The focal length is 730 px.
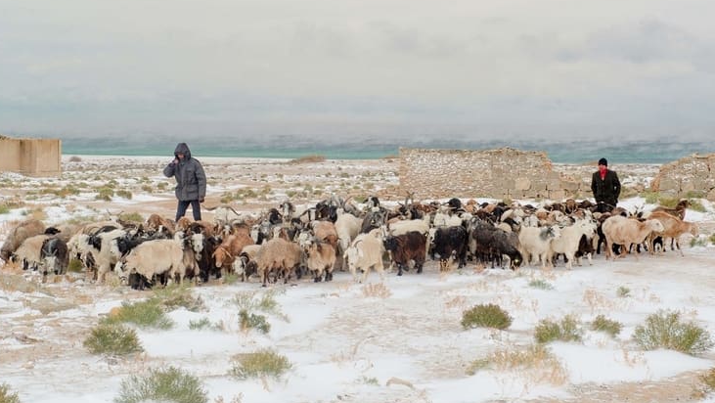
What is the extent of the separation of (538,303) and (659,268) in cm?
392

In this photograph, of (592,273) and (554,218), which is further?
(554,218)

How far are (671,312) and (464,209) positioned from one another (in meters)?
6.94

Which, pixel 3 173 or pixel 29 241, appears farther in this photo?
pixel 3 173

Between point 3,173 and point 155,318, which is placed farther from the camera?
point 3,173

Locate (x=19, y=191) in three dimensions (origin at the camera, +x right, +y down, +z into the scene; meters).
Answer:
(-14.95, -0.45, 31.97)

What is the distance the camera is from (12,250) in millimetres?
12668

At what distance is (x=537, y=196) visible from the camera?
1169 inches

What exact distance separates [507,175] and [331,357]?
23529 mm

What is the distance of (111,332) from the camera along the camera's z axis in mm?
7160

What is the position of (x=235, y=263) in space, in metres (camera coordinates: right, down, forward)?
(-1.89, 0.96, 11.23)

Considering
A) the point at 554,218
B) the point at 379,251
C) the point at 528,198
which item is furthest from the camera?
the point at 528,198

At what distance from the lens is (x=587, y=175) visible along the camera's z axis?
3447 centimetres

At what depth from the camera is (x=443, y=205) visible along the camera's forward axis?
1679cm

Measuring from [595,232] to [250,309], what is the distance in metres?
7.58

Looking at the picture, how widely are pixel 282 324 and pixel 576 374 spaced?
139 inches

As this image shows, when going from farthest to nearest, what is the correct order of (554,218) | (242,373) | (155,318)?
(554,218), (155,318), (242,373)

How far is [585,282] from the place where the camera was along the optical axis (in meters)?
11.4

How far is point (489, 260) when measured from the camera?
13384mm

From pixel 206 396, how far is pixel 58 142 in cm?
4410

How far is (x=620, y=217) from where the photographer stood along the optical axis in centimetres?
1367

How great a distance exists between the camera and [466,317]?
841cm

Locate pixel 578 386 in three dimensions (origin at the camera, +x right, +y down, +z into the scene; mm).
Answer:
(1962, 1645, 6457)
